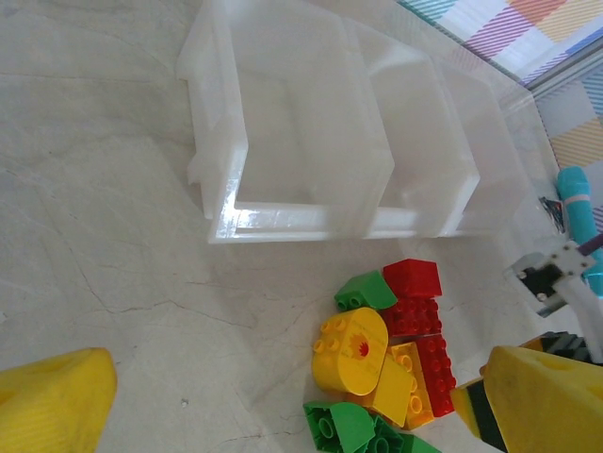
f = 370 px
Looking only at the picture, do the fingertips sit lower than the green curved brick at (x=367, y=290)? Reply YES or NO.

YES.

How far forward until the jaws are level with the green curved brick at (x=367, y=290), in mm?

168 mm.

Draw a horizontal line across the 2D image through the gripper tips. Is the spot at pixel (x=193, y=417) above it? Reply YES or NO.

NO.

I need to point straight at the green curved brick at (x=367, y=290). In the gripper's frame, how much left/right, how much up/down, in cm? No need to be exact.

It's 6 cm to the right and 10 cm down in the gripper's frame.

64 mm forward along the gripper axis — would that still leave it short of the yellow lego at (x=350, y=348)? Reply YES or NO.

YES

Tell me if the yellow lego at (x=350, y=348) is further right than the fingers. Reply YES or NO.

YES

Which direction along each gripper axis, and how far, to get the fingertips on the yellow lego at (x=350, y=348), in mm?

Using the gripper's own axes, the move from the fingertips to the yellow lego at (x=350, y=348) is 38 mm to the right, 117 mm down and 127 mm forward.

